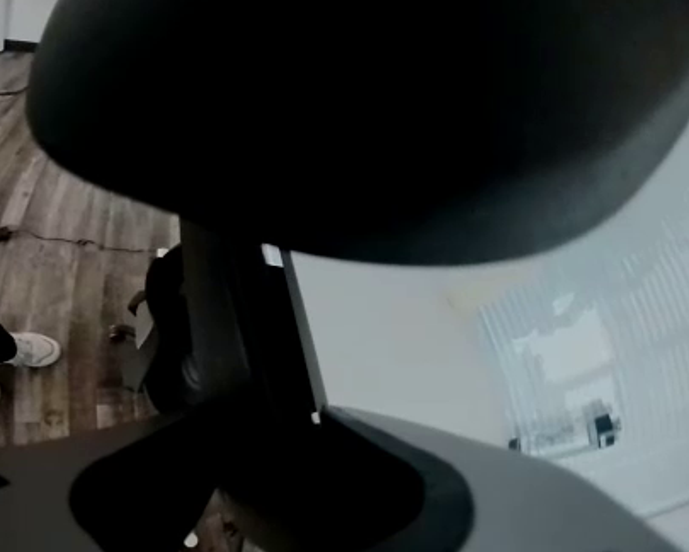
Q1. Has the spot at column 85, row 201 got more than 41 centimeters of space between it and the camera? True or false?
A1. true

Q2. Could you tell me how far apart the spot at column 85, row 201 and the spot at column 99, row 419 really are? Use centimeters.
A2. 99.4 centimeters

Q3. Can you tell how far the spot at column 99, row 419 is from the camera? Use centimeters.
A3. 55.1 centimeters

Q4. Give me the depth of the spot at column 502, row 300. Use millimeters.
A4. 658 millimeters

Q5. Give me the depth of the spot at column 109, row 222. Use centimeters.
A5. 87.2 centimeters

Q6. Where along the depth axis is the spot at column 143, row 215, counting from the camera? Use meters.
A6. 1.023 meters

